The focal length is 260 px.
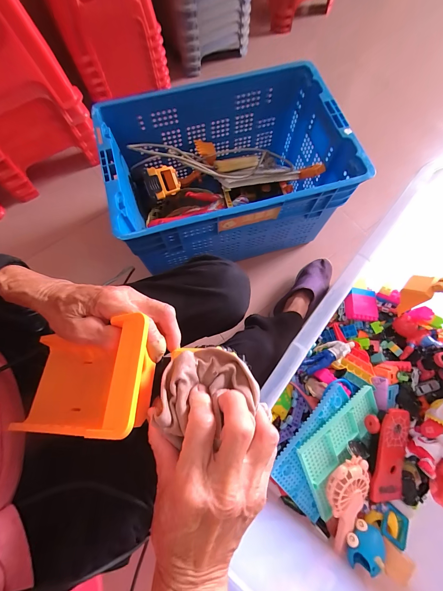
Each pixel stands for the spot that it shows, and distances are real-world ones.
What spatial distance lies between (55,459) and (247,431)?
0.822 feet

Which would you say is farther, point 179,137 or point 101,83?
point 101,83

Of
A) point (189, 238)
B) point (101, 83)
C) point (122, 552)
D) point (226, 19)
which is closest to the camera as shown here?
point (122, 552)

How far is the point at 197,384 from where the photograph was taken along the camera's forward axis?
0.778 ft

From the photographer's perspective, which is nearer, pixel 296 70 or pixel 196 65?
pixel 296 70

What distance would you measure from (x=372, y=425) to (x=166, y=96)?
915mm

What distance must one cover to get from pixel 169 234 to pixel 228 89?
0.427 m

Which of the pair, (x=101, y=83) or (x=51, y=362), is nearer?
(x=51, y=362)

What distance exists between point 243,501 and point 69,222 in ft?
3.286

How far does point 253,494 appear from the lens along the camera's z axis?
19.1 centimetres

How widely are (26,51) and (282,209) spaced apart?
70.8 centimetres

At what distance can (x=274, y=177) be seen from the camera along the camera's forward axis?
73.8 centimetres

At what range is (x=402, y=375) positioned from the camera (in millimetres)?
665

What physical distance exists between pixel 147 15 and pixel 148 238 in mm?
647

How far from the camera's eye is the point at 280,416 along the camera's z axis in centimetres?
63.0

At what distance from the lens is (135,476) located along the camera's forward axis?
0.301 metres

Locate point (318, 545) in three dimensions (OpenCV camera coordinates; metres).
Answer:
(0.200, 0.514, 0.544)

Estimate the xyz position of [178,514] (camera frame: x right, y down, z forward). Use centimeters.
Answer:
(-2.9, 14.4, 17.4)

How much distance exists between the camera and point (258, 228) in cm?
67.8

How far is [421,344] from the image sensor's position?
0.670m

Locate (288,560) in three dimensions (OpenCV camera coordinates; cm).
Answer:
(13.2, 52.3, 52.2)

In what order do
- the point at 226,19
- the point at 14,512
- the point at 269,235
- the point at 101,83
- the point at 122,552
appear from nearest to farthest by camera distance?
the point at 14,512 → the point at 122,552 → the point at 269,235 → the point at 101,83 → the point at 226,19

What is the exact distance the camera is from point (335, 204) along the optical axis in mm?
656
